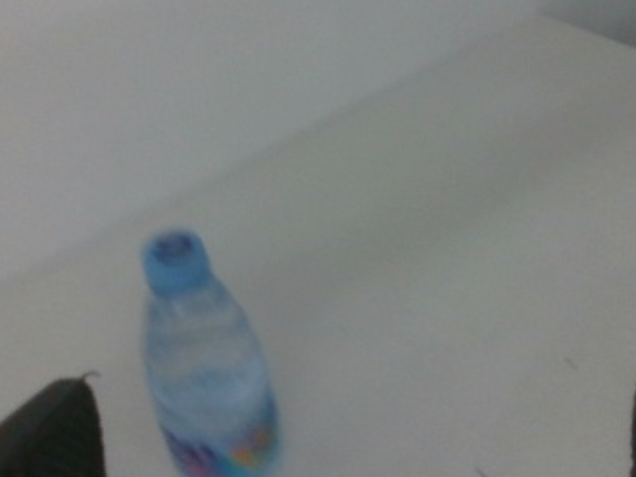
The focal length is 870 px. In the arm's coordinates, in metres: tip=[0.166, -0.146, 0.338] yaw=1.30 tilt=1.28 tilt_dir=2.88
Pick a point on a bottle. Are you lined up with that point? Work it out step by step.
Bottle: at (210, 381)
Where the gripper would land if it went straight down: below the picture
Offset right in the picture ≈ -0.079 m
Offset up in the picture ≈ 0.219 m
Picture right, in the arm's axes = (cos(yaw), sin(yaw)) = (cos(1.30), sin(1.30)) = (0.267, 0.964)
Picture up, in the arm's axes = (-sin(yaw), cos(yaw)) = (-0.964, 0.267)
Move = offset right · picture right + offset up · picture up = -0.079 · (0.267, 0.964) + 0.219 · (-0.964, 0.267) = (-0.232, -0.018) m
Target = tip + move = (0.166, -0.146) + (-0.232, -0.018) = (-0.066, -0.164) m
Distance to move = √((-0.232)² + (-0.018)²) = 0.233 m
Lined up (within 0.02 m)? 0.233 ≥ 0.02, so no
